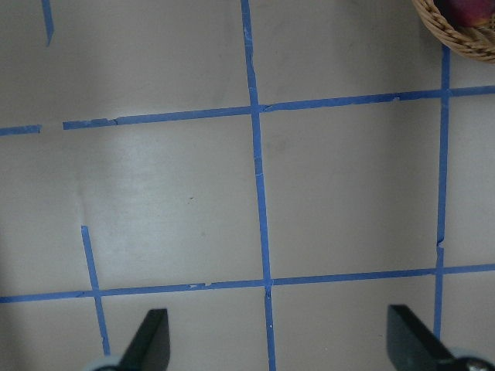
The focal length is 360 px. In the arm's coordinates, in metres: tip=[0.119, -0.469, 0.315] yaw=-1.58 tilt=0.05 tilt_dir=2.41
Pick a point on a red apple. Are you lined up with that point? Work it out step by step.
Red apple: at (466, 13)
Spot straight below the gripper: (266, 194)
Error right in the image ≈ 0.214 m
Error up in the image ≈ 0.202 m
Image right, in the arm's axes = (cos(yaw), sin(yaw)) = (cos(-1.58), sin(-1.58)) = (-0.009, -1.000)
Image up, in the arm's axes = (-sin(yaw), cos(yaw)) = (1.000, -0.009)
Move = error right × image right + error up × image up = 0.214 × (-0.009, -1.000) + 0.202 × (1.000, -0.009) = (0.200, -0.216) m
New position = tip + move = (0.119, -0.469) + (0.200, -0.216) = (0.319, -0.685) m
Distance to move = √(0.200² + (-0.216)²) = 0.294 m
Lined up (within 0.02 m)? 0.294 ≥ 0.02, so no
